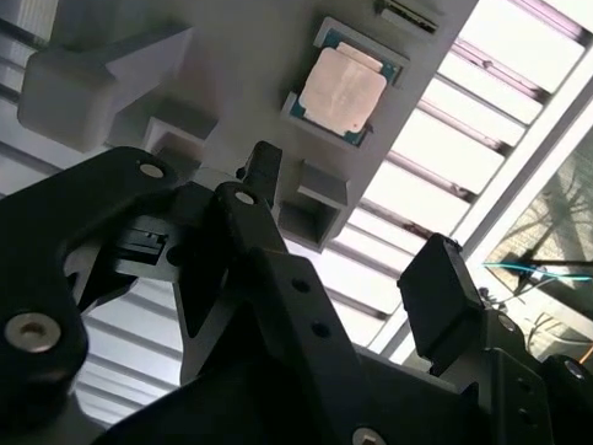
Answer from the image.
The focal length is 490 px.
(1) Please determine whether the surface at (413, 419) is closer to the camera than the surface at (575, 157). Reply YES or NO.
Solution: YES
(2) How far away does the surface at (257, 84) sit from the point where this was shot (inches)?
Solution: 12.0 in from the camera.
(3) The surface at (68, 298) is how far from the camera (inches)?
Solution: 2.7 in.
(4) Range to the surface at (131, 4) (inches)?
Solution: 11.4 in or so.
